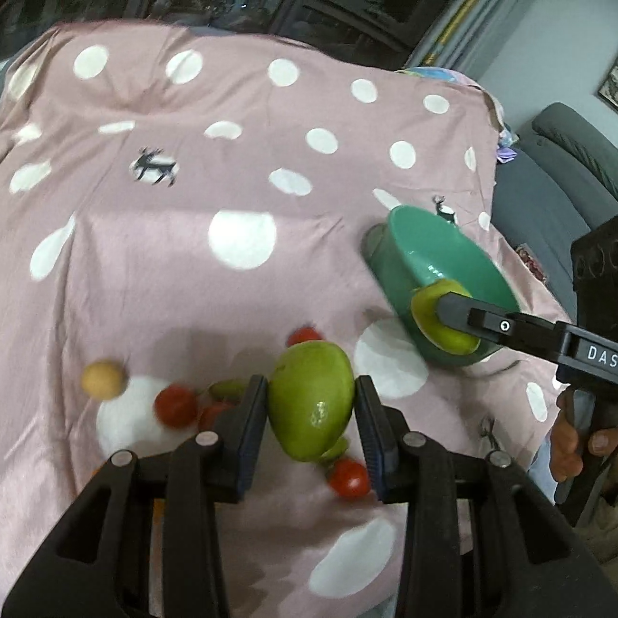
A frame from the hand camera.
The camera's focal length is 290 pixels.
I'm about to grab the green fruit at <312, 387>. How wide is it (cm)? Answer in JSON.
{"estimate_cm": 3.2}
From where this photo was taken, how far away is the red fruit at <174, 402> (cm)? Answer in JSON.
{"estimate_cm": 15.5}
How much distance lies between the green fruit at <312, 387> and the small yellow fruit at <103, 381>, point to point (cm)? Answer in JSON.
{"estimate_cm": 13.6}
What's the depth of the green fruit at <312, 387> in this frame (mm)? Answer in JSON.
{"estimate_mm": 104}
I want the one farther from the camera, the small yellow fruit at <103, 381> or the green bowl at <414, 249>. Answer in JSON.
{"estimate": "green bowl"}
